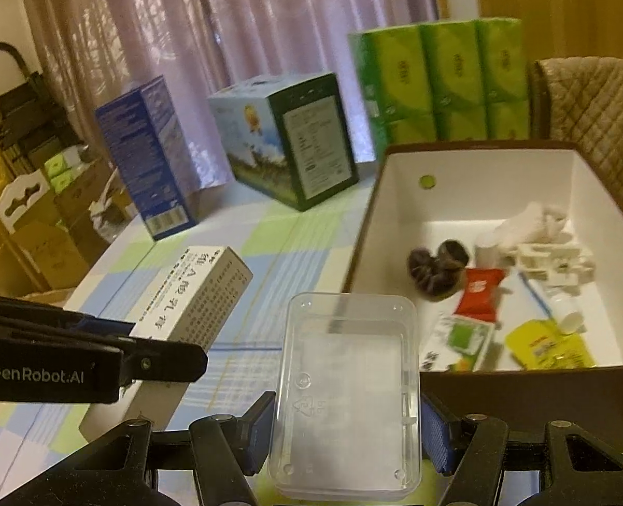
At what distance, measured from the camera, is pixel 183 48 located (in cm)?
144.2

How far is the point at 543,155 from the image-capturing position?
0.410 m

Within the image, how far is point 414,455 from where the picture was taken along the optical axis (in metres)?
0.108

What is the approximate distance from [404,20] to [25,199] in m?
1.665

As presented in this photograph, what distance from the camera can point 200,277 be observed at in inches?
7.75

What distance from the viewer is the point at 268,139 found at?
593 millimetres

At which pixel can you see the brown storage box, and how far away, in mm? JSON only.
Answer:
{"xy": [608, 400], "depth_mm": 168}

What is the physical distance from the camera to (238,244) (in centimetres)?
61.0

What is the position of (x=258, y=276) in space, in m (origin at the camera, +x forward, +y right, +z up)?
(0.526, -0.072, -0.031)

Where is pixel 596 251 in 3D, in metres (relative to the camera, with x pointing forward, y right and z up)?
(0.345, 0.311, 0.012)

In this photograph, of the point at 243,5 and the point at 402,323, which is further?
the point at 243,5

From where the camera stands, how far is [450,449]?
0.281ft

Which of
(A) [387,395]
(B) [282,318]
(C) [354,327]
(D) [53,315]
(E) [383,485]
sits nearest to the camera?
(E) [383,485]

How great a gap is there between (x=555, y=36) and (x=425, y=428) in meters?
0.706

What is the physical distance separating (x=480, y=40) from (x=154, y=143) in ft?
1.754

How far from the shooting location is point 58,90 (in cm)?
166.7

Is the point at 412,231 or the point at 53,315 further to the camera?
the point at 412,231

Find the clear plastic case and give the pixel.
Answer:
(349, 394)

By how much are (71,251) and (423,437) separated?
1420 millimetres
